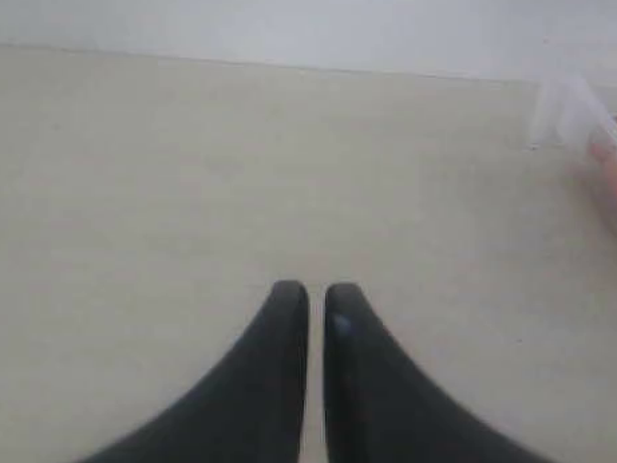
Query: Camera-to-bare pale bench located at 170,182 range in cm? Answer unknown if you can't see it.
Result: 48.6 cm
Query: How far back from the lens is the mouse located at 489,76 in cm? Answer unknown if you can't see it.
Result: unknown
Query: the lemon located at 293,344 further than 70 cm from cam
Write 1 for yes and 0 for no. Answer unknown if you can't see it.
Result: unknown
